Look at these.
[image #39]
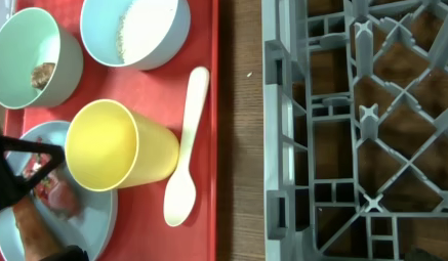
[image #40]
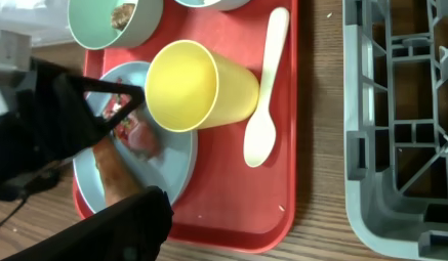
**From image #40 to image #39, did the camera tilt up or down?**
up

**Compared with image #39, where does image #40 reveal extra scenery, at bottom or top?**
bottom

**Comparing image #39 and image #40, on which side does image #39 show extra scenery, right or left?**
right

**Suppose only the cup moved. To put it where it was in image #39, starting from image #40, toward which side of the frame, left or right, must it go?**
left

